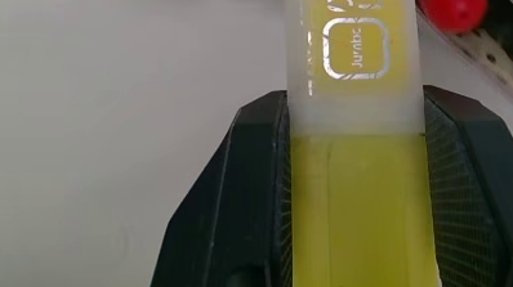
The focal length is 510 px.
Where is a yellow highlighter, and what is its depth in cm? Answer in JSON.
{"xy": [365, 285], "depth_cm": 8.5}
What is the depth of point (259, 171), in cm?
6.9
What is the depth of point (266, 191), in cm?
6.6
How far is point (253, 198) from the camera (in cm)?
6.5
